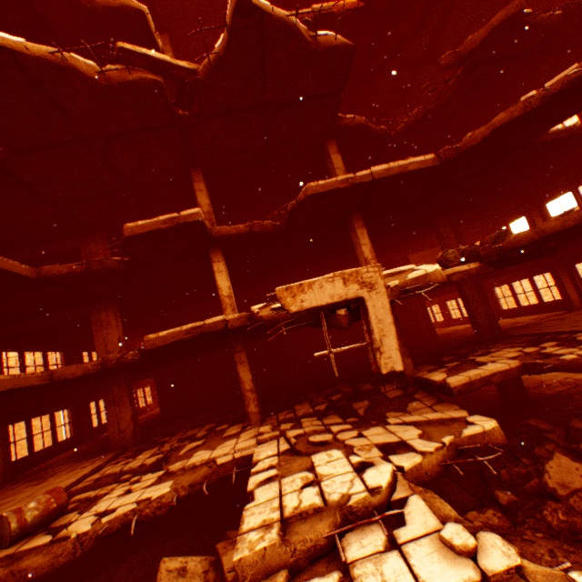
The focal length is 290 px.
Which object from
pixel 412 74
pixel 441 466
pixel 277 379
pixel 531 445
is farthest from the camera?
pixel 277 379

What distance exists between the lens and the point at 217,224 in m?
14.6

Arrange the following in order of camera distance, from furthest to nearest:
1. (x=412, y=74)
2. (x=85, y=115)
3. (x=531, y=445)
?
(x=412, y=74), (x=531, y=445), (x=85, y=115)

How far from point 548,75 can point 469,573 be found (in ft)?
49.9

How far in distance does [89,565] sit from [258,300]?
12.3 m

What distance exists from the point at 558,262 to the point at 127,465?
1870cm

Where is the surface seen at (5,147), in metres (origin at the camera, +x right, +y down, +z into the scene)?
(-10.55, -5.30, 10.77)

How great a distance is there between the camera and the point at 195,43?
1192cm

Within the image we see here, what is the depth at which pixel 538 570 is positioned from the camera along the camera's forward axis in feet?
8.23

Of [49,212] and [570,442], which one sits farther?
[49,212]

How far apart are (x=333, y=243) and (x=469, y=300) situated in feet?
21.2

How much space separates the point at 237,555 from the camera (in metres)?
3.10

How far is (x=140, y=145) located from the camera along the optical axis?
28.5 ft

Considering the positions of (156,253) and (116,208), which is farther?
(116,208)

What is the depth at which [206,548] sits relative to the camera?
8.38m

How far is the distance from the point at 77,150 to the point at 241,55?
206 inches

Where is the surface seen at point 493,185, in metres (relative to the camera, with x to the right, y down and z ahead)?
(7.88, -4.09, 11.33)

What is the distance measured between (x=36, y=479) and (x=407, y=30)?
2007cm

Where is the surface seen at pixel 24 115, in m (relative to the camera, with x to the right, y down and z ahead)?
(-6.30, -4.13, 6.87)

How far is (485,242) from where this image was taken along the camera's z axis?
9523 millimetres

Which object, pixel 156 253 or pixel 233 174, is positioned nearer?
pixel 156 253

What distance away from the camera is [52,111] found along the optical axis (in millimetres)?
6969

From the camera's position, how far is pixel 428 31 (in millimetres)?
10930
